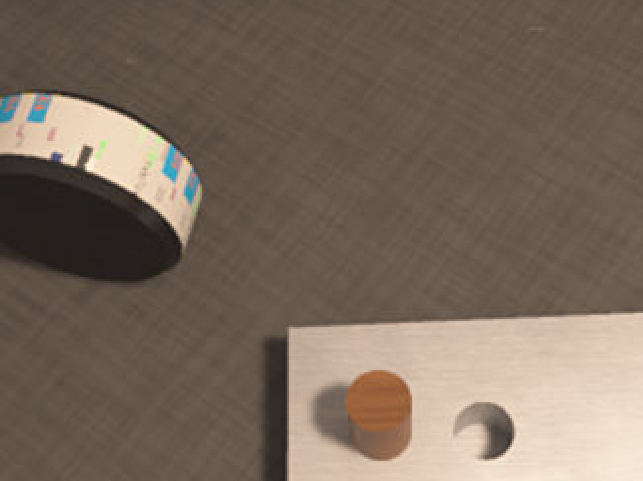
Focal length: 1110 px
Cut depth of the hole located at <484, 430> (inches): 1 inch
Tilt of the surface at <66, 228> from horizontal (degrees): 90 degrees
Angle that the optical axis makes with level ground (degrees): 61 degrees
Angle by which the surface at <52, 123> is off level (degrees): 2 degrees
